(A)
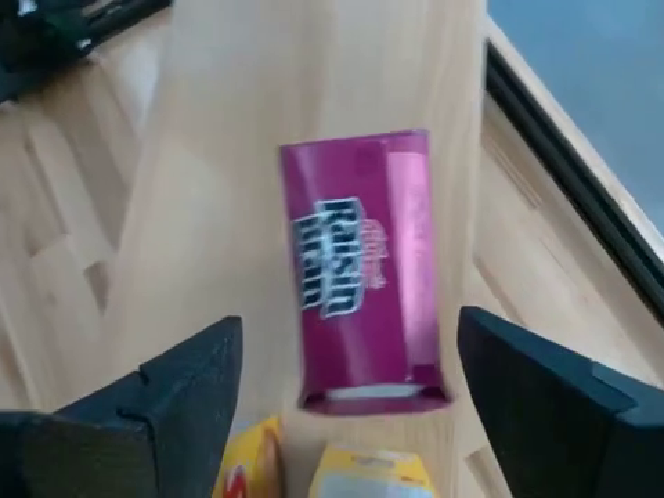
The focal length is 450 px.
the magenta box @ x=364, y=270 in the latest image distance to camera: 4 inches.
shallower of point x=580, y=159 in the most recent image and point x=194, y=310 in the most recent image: Point x=194, y=310 in the most recent image.
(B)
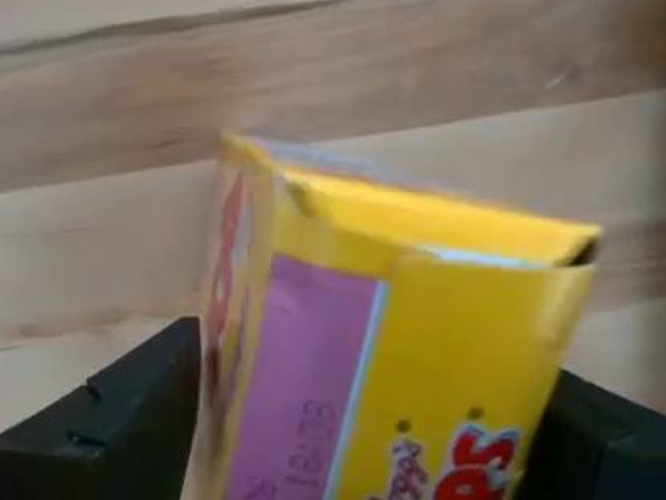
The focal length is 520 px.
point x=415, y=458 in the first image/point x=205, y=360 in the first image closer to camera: Point x=205, y=360 in the first image.
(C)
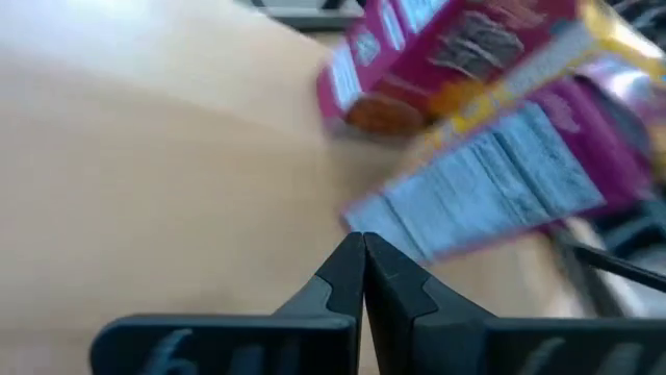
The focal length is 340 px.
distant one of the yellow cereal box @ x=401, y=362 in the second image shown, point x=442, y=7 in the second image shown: Point x=442, y=7 in the second image shown.
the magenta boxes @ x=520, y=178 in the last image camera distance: 5 inches.
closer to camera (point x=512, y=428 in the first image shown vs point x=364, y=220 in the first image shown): Point x=512, y=428 in the first image shown.
